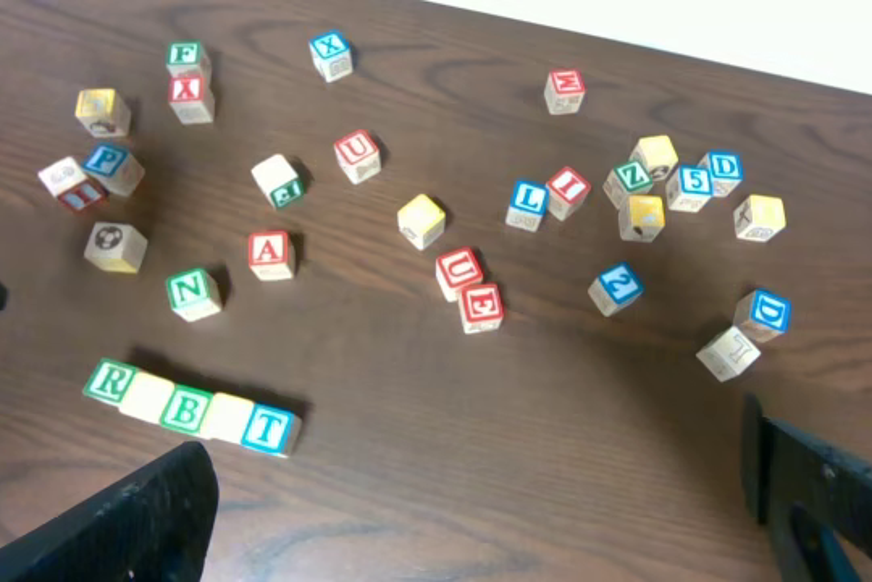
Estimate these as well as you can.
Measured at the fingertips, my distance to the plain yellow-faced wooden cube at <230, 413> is 33.2 cm.
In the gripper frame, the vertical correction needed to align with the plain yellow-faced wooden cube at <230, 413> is 16.6 cm down.
